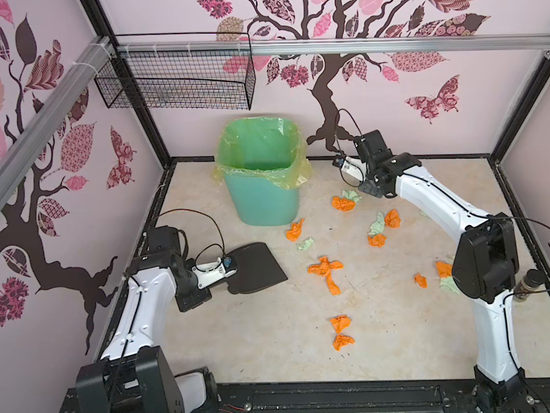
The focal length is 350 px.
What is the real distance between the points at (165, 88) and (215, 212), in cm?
40.7
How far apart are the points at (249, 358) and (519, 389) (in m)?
0.571
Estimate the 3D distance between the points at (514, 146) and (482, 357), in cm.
79.5
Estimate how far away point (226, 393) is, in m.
0.765
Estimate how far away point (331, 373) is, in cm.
80.4
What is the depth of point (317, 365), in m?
0.814
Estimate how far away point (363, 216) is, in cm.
107.6
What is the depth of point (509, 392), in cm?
65.4
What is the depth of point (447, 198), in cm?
61.4
